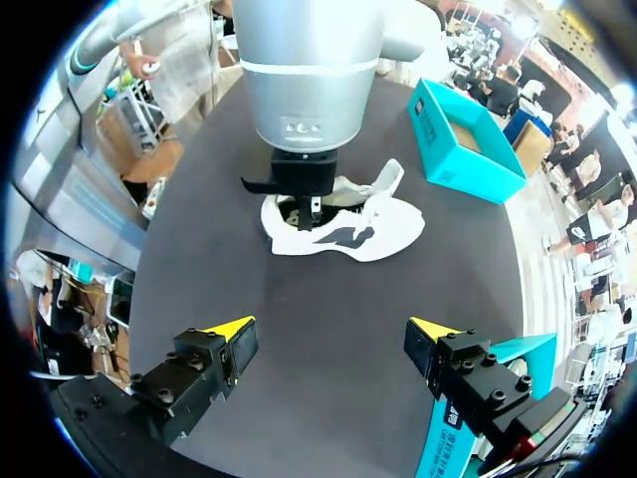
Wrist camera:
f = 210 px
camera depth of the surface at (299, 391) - 0.285 meters
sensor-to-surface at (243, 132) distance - 0.459 meters
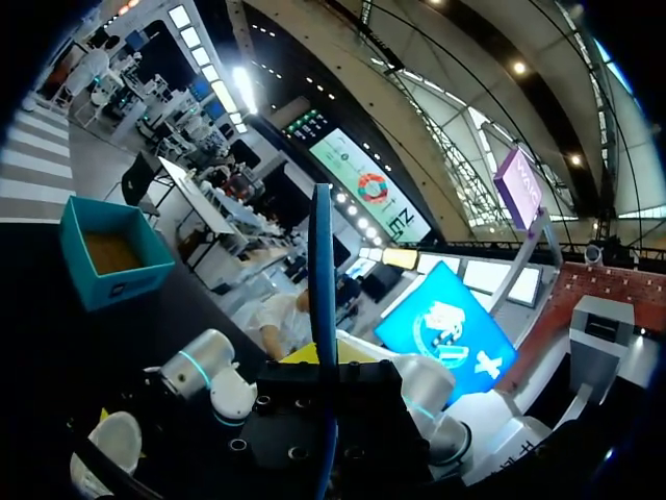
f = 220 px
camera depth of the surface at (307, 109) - 5.757 meters
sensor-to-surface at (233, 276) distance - 2.331 meters
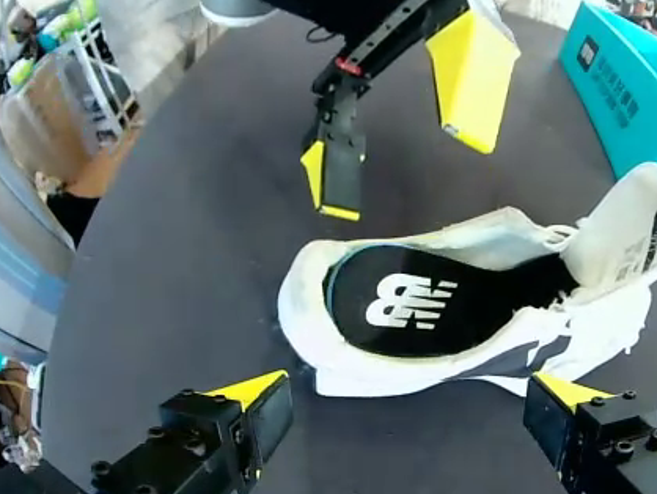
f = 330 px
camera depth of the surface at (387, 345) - 0.163 meters
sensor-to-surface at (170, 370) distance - 0.243 meters
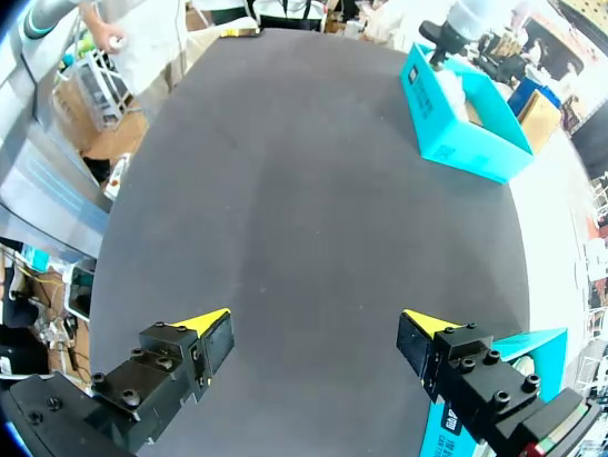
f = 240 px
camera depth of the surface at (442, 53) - 0.393 meters
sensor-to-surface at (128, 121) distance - 1.364 meters
